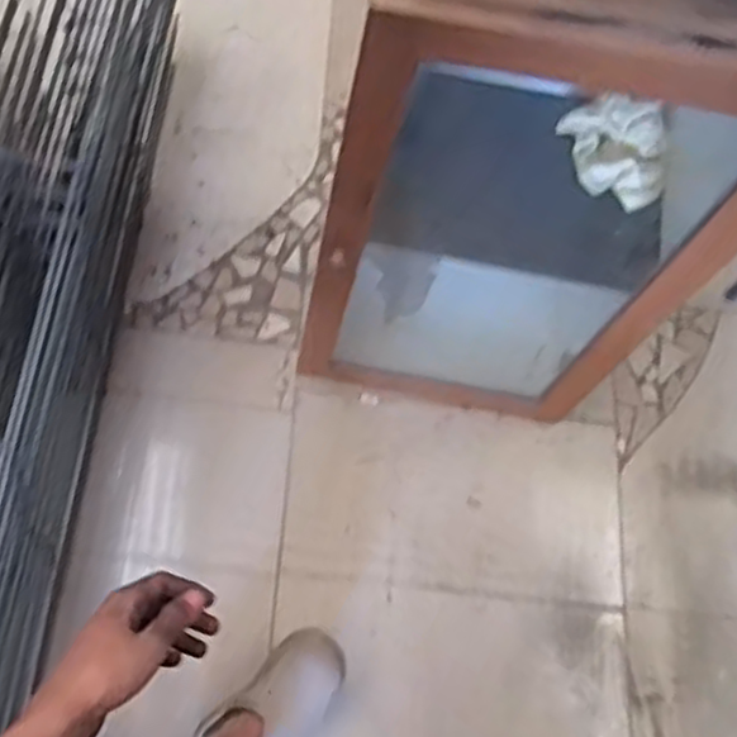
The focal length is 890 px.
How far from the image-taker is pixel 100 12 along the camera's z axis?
1.344 meters

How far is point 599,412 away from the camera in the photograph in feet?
5.688

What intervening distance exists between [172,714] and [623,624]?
0.787 meters

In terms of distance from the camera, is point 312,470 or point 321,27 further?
point 321,27

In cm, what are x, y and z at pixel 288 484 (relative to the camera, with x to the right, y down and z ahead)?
(-14.9, 20.9, 158.1)

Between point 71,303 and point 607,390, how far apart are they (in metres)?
0.998

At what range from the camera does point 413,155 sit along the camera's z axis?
1.600 m

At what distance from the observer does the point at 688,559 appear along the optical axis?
166.6cm

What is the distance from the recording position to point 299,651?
52.08 inches

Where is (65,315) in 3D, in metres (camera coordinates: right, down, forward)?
(-0.441, -0.076, 1.239)

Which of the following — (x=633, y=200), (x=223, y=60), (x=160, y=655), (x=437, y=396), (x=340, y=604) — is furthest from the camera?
(x=223, y=60)

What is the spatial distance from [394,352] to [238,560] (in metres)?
0.527

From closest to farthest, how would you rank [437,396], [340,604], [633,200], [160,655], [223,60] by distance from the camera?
1. [160,655]
2. [633,200]
3. [340,604]
4. [437,396]
5. [223,60]

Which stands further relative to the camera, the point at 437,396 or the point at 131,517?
the point at 437,396

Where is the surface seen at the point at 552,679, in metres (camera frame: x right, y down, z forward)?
(0.302, 0.523, 1.529)

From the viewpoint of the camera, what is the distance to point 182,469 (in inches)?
62.93

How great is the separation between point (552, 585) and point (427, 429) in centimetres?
34.4

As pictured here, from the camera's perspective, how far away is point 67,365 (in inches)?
50.30

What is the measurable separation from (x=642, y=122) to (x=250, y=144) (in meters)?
0.837

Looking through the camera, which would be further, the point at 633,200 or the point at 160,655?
the point at 633,200

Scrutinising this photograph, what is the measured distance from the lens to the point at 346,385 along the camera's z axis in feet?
5.512

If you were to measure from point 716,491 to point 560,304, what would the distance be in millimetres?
444

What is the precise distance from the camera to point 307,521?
1564mm
